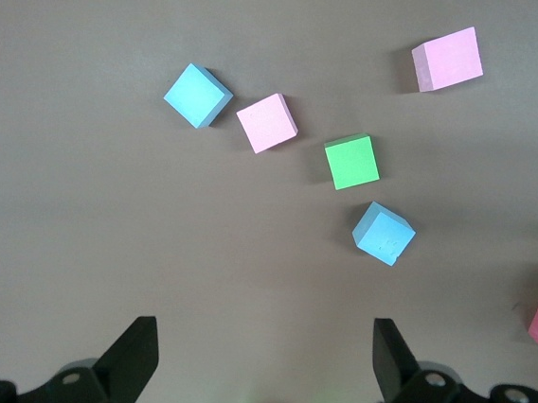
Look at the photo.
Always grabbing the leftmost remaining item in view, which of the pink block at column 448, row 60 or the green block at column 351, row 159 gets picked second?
The pink block.
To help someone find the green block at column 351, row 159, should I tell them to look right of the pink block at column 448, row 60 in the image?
No.
